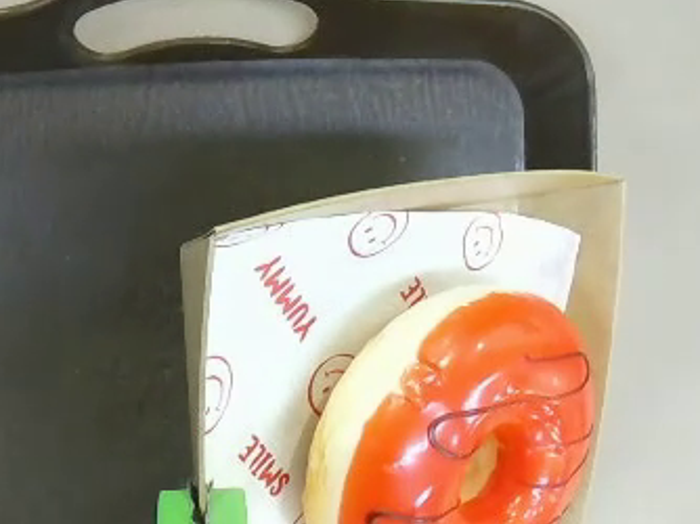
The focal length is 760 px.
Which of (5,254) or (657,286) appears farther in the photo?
(657,286)

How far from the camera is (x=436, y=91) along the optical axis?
0.945 ft

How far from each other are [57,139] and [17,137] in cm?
1.5

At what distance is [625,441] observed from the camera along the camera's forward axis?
0.336 metres

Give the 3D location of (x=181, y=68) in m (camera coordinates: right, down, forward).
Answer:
(-0.060, -0.071, 0.266)

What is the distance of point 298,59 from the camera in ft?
0.899

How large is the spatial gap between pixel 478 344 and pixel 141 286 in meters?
0.151

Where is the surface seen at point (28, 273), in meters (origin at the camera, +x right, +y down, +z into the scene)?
(-0.119, 0.004, 0.265)

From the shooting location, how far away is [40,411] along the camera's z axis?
27.4 centimetres

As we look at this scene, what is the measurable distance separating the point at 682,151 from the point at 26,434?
0.306m

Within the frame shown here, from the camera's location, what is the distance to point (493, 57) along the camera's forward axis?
28.7cm

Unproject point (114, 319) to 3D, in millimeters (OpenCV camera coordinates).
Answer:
(-88, 21, 275)

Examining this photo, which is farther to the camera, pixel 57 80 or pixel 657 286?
pixel 657 286

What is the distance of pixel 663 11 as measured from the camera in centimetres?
31.2

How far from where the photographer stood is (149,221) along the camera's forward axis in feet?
0.894

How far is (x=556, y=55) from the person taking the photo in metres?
0.276

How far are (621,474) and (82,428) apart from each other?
245 millimetres

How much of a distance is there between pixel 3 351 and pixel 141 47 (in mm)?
126

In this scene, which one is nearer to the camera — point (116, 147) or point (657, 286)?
point (116, 147)

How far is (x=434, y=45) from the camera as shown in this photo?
0.280m

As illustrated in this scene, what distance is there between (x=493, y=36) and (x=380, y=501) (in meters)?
0.185
